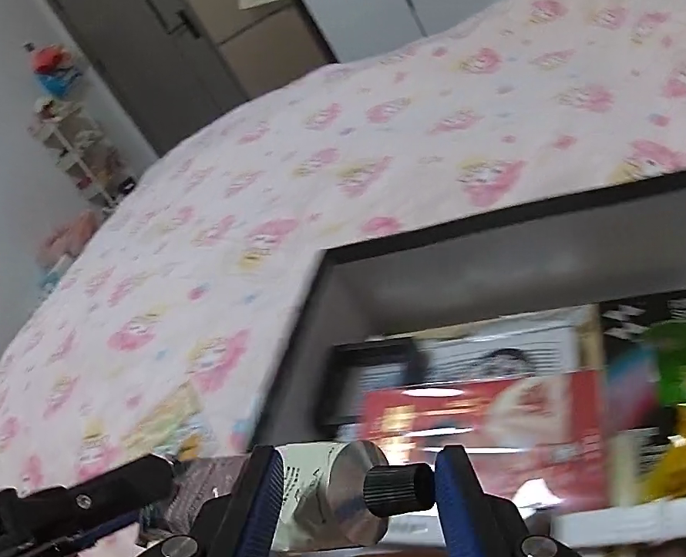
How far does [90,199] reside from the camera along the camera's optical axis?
8.163ft

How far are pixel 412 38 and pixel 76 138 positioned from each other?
6.203 ft

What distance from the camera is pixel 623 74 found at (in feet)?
1.79

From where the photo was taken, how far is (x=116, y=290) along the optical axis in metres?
0.82

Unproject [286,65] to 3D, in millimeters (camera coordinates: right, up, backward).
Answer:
(-264, 995, -2048)

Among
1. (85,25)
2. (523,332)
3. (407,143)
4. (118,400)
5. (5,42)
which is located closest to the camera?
(523,332)

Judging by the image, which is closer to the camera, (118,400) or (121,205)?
(118,400)

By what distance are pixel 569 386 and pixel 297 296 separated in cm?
33.9

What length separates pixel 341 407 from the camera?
33.0cm

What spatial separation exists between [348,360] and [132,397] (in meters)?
0.33

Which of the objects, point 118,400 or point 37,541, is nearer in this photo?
point 37,541

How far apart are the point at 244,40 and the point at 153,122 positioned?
118.8cm

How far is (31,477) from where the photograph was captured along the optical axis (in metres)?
0.51

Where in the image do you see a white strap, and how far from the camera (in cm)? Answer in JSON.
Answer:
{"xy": [657, 520], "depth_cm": 14.3}

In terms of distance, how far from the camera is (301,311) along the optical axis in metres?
0.33

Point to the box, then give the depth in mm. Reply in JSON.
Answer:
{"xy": [518, 239], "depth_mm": 310}

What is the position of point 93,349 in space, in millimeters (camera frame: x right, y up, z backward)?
(-399, -103, -678)

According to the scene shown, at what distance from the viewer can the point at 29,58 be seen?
2.20 metres

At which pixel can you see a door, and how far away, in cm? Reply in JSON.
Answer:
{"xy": [132, 8], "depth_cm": 230.8}

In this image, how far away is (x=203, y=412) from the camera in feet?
1.47
